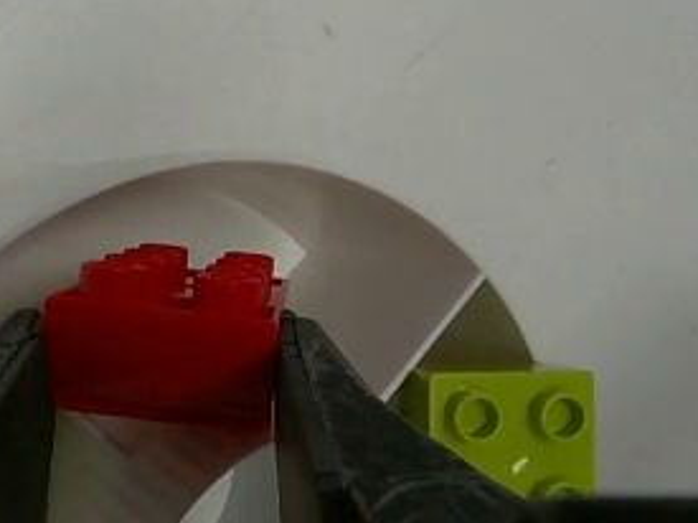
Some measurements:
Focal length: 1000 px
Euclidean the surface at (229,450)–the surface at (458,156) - 0.187m
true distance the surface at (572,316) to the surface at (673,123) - 0.079m
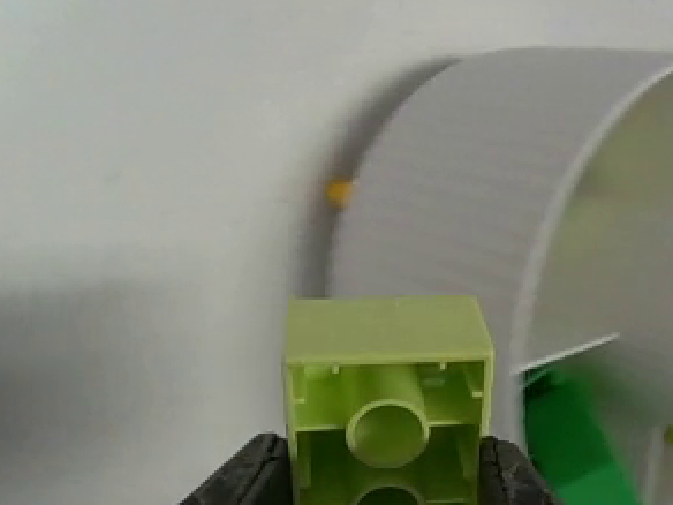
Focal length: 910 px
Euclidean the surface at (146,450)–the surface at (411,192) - 0.108m
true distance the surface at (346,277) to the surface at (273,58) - 0.068m
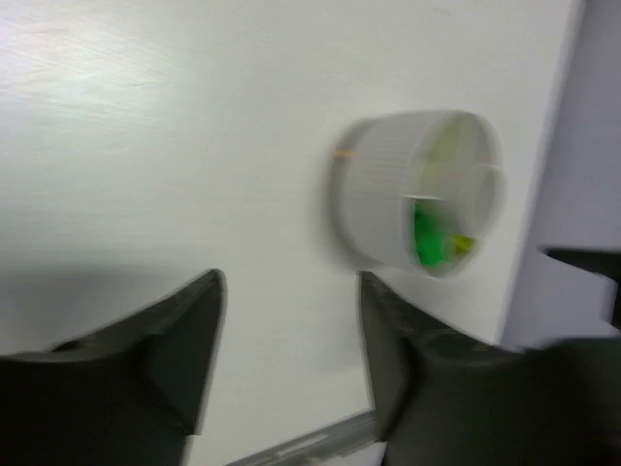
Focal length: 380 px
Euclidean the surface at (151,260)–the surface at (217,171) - 0.079m
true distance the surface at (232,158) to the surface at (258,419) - 0.247m
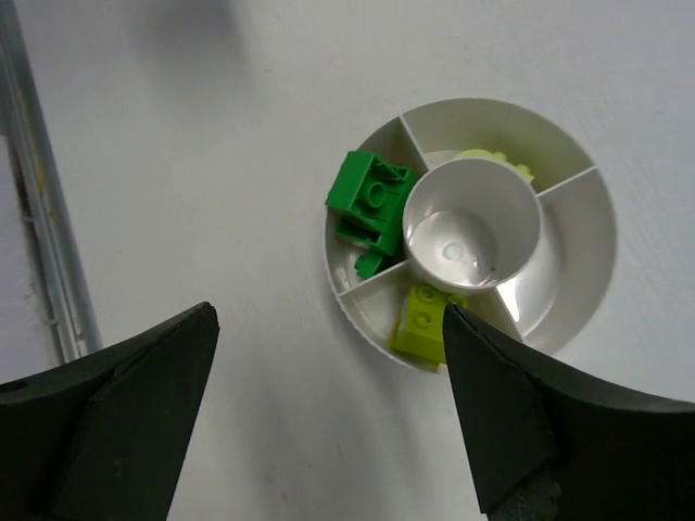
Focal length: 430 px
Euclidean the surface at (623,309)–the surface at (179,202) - 0.340m
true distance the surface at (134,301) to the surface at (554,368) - 0.328m
